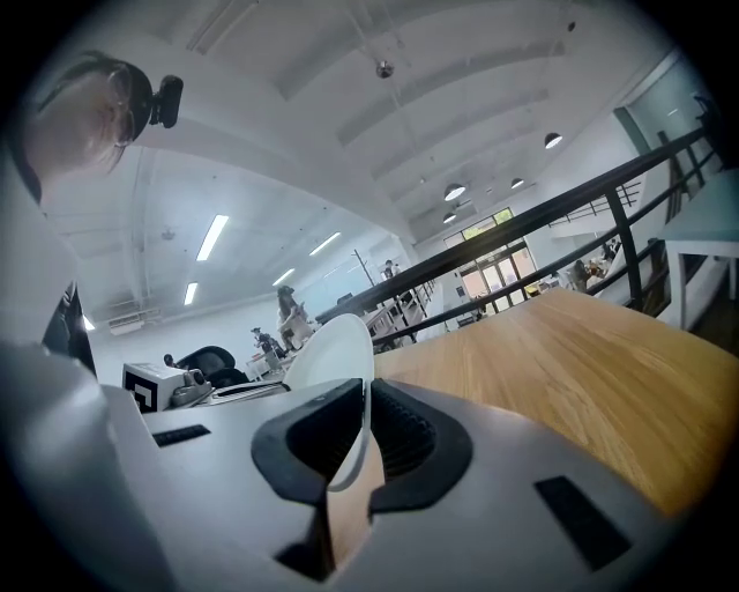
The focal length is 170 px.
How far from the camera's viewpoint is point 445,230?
719.4 cm

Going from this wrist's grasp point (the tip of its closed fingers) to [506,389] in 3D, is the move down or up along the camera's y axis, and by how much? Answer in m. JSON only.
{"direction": "down", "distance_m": 0.112}

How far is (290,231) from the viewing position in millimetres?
5147

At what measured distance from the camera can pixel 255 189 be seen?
287.0 centimetres

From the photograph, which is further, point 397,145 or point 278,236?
point 278,236

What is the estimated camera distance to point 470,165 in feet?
15.46

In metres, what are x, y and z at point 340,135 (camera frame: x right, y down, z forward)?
(-0.508, -3.110, 2.699)

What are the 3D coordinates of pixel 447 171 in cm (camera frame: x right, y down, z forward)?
(271.2, -410.0, 480.0)

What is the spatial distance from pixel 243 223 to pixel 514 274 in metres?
10.79

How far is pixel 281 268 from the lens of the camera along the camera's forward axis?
6425 mm

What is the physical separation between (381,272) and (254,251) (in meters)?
4.46

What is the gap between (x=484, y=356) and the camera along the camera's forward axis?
1.160 ft

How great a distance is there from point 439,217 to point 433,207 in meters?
0.53

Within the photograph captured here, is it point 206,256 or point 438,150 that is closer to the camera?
point 206,256

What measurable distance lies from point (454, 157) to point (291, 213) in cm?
522.1

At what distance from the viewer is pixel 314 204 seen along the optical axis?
4444 millimetres

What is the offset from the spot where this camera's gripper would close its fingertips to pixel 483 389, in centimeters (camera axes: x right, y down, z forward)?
(22.6, 12.4, 16.1)

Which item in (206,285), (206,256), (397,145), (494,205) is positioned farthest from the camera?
(494,205)

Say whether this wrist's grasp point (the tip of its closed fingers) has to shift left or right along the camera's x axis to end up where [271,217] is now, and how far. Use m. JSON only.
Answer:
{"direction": "left", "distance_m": 2.439}

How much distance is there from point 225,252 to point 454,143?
7.08m

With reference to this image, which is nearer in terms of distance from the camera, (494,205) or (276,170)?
(276,170)

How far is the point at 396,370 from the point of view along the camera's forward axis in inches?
20.26

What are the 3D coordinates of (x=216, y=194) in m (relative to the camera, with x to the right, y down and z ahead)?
(-2.783, -1.860, 2.383)

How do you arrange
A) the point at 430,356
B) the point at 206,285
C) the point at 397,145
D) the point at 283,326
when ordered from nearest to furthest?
the point at 430,356 → the point at 283,326 → the point at 397,145 → the point at 206,285

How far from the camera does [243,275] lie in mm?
5426

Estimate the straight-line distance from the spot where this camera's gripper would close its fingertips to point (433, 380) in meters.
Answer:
0.35

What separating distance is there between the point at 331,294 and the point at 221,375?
6125 mm
